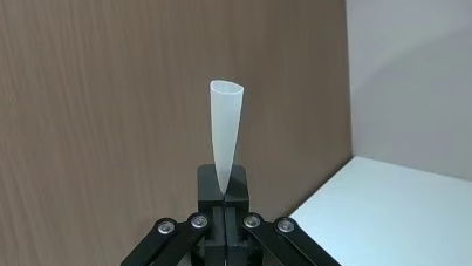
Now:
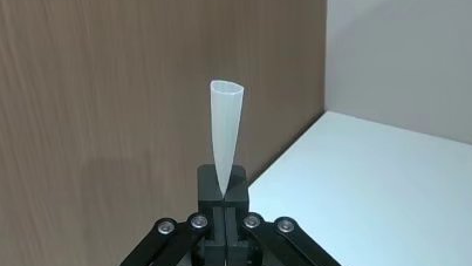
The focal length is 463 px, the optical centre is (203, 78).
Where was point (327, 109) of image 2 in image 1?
[355, 154]
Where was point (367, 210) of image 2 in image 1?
[388, 242]
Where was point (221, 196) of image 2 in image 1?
moved
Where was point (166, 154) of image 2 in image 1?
hidden
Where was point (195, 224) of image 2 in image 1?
on the gripper
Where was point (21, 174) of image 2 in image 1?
[95, 201]
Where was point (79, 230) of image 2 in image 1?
hidden
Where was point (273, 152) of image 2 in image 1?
[304, 192]
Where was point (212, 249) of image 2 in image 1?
moved
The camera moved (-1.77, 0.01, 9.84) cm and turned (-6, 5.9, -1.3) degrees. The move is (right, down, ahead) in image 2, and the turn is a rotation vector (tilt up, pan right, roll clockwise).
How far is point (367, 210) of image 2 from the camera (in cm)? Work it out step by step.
In image 1: (388, 242)
Lens distortion: small
Corrected for the turn = (388, 242) rotated by (6, -5.9, 1.3) degrees = (327, 188)
Disparity in x = 327 - 367 = -40 px
Pixels from centre = 327 - 203 = 124 px
Depth = (focal length × move right - pixels from centre × move ahead) / disparity = (463 × (-1.77) - 124 × 9.84) / (-40) = (-819.51 - 1220.16) / (-40) = -2039.67 / (-40) = 51.0 cm
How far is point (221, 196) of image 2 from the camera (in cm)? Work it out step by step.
In image 1: it moved, so can't triangulate
Depth ≈ 16.0 cm
